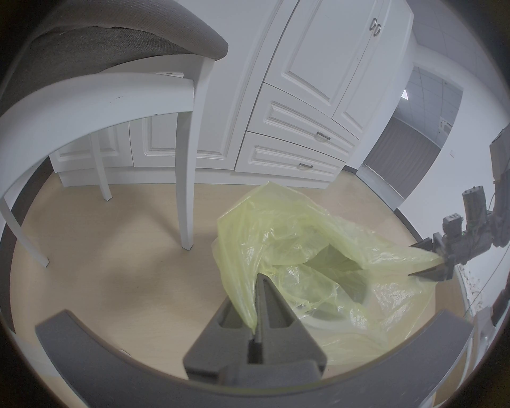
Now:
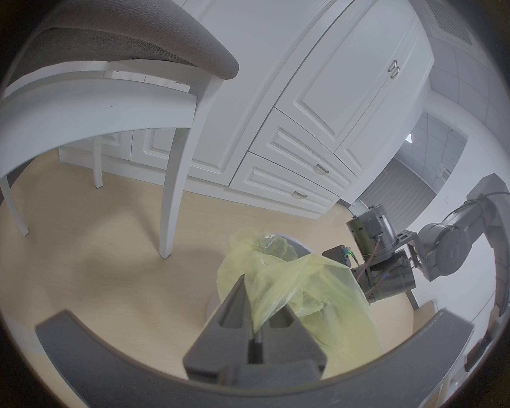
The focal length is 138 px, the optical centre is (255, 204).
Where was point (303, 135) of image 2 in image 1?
[298, 105]
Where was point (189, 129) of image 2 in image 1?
[191, 113]
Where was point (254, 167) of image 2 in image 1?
[256, 146]
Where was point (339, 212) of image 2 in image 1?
[347, 179]
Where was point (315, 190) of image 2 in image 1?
[319, 159]
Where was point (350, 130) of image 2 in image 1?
[344, 93]
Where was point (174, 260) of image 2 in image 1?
[197, 249]
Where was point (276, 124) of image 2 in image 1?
[269, 98]
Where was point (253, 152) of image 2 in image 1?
[252, 131]
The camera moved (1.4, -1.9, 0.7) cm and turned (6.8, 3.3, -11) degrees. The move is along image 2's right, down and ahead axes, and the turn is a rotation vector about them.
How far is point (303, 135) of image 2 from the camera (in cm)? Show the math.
In image 1: (298, 105)
Lens distortion: too large to triangulate
Estimated depth ≈ 50.3 cm
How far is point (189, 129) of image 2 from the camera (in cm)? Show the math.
In image 1: (191, 113)
Lens distortion: too large to triangulate
Estimated depth ≈ 14.7 cm
